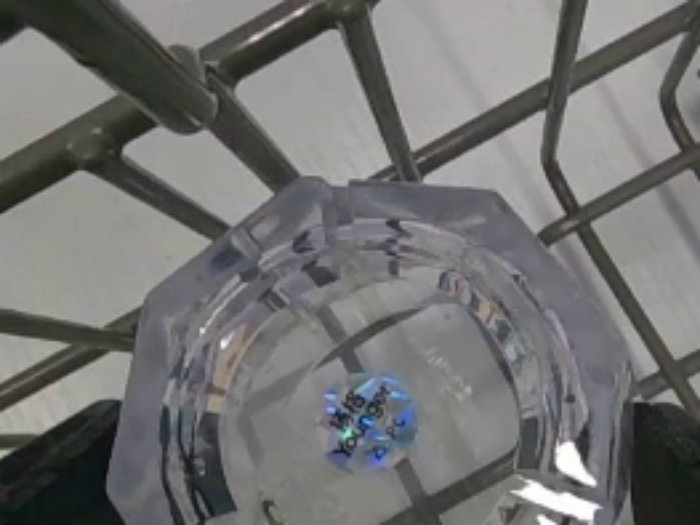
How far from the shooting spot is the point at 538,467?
131 millimetres

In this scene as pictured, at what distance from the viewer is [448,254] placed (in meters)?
0.137

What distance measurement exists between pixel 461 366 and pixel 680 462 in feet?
0.109

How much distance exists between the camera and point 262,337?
0.445 feet

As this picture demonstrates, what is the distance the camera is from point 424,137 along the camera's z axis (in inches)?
10.72

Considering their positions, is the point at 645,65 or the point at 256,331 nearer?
the point at 256,331

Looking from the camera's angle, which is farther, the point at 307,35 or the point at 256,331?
the point at 256,331

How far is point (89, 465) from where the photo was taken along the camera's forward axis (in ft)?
0.377

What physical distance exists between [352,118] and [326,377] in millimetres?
149

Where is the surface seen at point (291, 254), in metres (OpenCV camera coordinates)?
(-0.007, -0.001, 0.136)

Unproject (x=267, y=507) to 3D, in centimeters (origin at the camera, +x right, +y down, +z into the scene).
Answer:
(-1.0, 3.1, 13.3)

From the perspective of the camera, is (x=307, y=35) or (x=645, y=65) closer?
(x=307, y=35)

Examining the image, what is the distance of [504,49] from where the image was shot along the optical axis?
0.273 metres

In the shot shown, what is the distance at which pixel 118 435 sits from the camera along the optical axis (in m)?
0.129

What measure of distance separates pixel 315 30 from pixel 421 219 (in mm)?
38

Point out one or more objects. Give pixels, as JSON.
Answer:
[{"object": "clear faceted glass", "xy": [365, 339]}]

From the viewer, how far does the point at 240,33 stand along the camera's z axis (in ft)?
0.347

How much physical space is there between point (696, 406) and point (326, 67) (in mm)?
128
